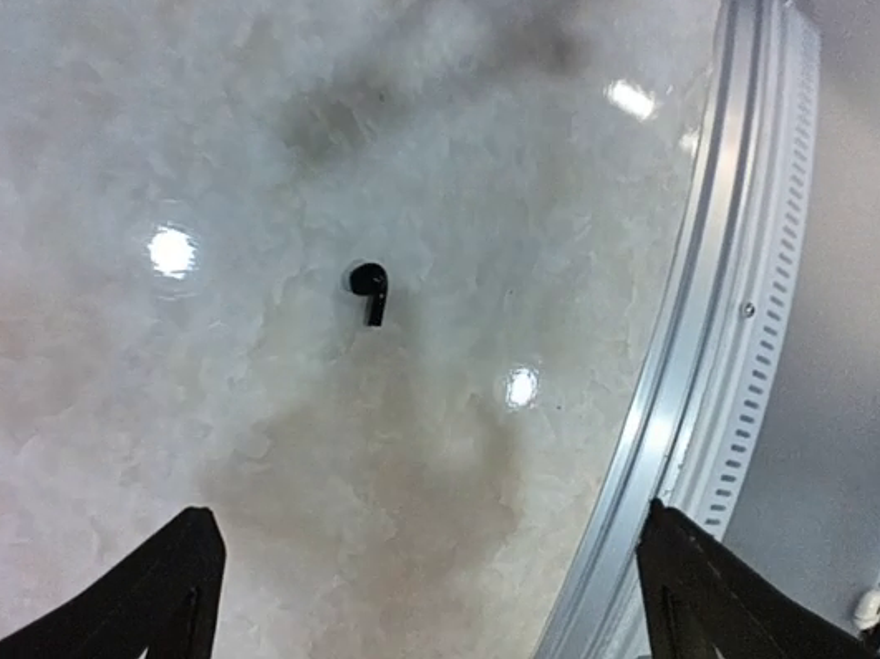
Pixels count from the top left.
Q: How much reach is still needed along the approach axis to get level with the black earbud at (368,280)? Tell me briefly.
A: That'd be 181 mm.
Q: What's the sideways correction so the jaws line up with the black earbud at (368,280)? Tell me briefly.
A: Probably 30 mm to the left.
